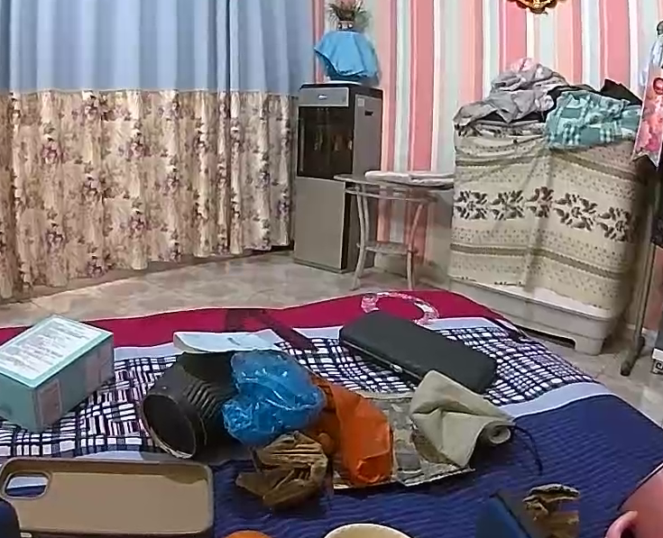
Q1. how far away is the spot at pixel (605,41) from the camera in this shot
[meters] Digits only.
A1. 2.20

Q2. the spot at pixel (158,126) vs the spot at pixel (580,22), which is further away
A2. spot at pixel (158,126)

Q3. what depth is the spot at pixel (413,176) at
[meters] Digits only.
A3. 2.67

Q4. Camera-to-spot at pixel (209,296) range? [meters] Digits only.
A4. 2.44

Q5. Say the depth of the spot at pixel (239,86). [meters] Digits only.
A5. 2.88

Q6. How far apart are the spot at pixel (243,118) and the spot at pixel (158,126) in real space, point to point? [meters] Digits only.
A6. 0.51

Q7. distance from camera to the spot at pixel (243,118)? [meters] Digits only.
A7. 2.93

